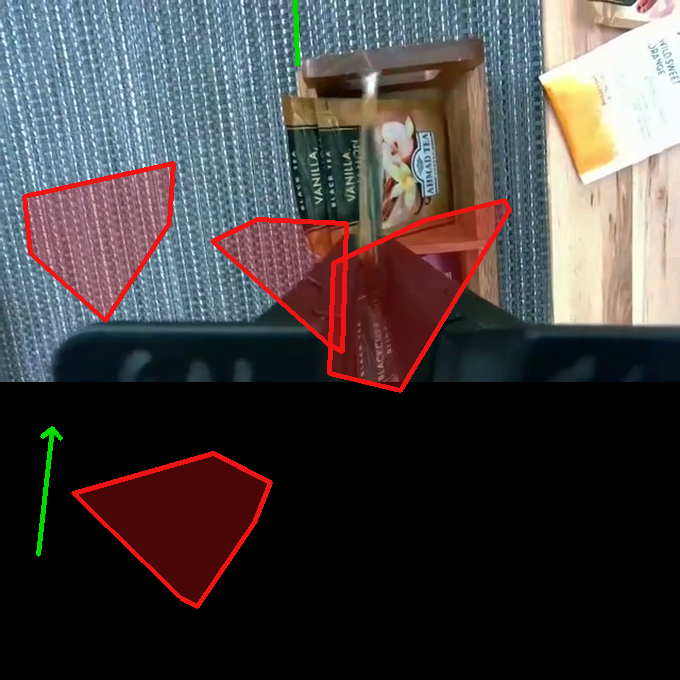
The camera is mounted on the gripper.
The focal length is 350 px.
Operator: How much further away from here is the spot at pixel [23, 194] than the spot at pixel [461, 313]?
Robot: 14.8 cm farther.
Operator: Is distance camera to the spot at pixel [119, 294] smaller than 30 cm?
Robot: yes
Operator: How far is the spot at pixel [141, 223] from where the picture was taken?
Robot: That's 20.8 cm.
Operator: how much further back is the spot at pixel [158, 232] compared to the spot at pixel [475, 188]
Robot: Roughly 6.2 cm farther from the camera.
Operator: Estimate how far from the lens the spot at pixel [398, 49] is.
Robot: It's about 12.5 cm away.
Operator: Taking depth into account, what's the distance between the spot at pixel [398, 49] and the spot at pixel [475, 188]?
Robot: I'd say 6.6 cm.
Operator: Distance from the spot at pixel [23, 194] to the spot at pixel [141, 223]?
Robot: I get 7.6 cm.
